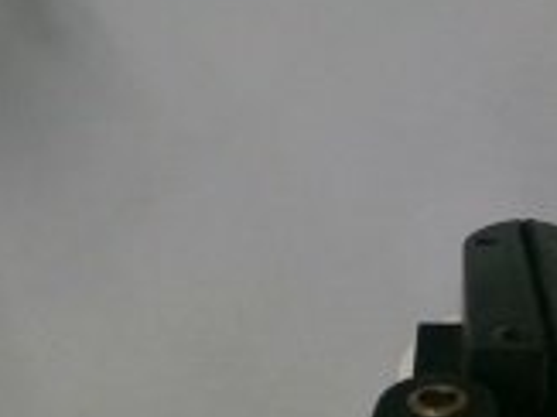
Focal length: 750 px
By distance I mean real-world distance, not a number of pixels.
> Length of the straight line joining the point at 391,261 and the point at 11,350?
11.5 cm.
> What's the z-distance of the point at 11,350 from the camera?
23.1 cm.
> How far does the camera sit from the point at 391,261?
18.4 cm.
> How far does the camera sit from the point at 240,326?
19.7 cm.
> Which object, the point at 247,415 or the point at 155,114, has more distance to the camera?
The point at 155,114.
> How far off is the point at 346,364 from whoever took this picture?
18.0 cm.
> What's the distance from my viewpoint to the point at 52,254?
23.6 cm.
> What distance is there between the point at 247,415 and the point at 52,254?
8.4 cm.
